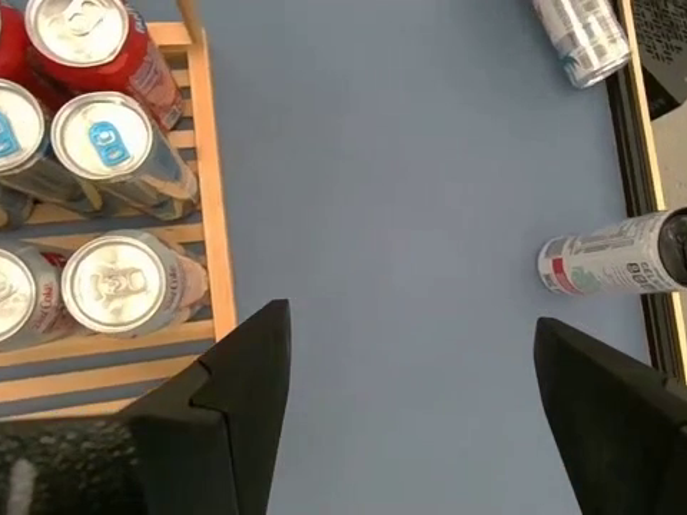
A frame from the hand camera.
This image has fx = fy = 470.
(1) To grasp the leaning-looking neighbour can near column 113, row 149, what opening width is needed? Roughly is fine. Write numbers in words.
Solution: five centimetres
